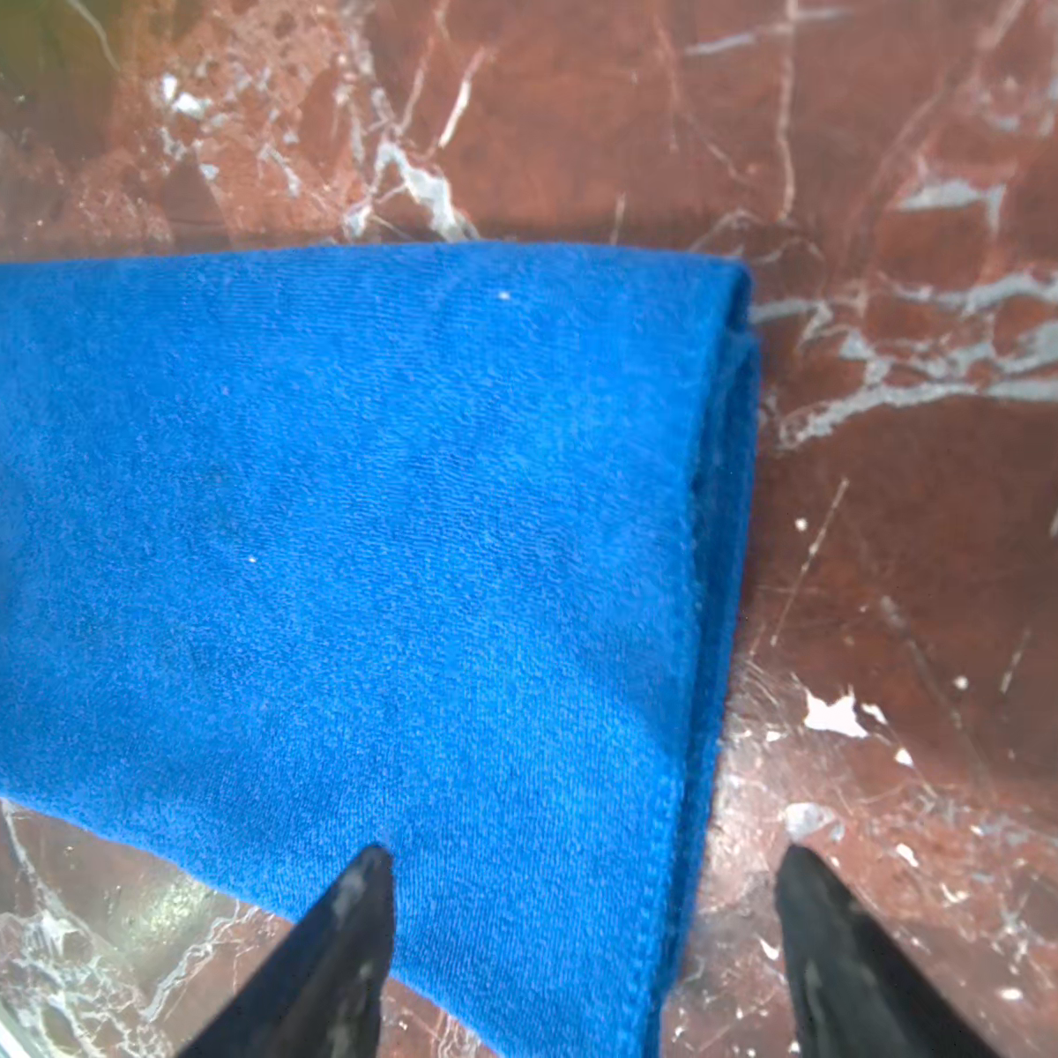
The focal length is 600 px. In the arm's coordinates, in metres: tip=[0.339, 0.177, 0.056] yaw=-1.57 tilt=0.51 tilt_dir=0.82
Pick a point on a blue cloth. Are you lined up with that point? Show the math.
Blue cloth: pixel (327, 512)
Where the gripper would land: (634, 765)
Error right in the picture ≈ -0.080 m
Error up in the picture ≈ 0.048 m
Picture right, in the arm's axes = (cos(yaw), sin(yaw)) = (cos(-1.57), sin(-1.57)) = (0.001, -1.000)
Picture up, in the arm's axes = (-sin(yaw), cos(yaw)) = (1.000, 0.001)
Move = error right × picture right + error up × picture up = -0.080 × (0.001, -1.000) + 0.048 × (1.000, 0.001) = (0.048, 0.080) m
Target = tip + move = (0.339, 0.177) + (0.048, 0.080) = (0.387, 0.257) m
Distance to move = √(0.048² + 0.080²) = 0.093 m
Lined up (within 0.02 m)? 0.093 ≥ 0.02, so no
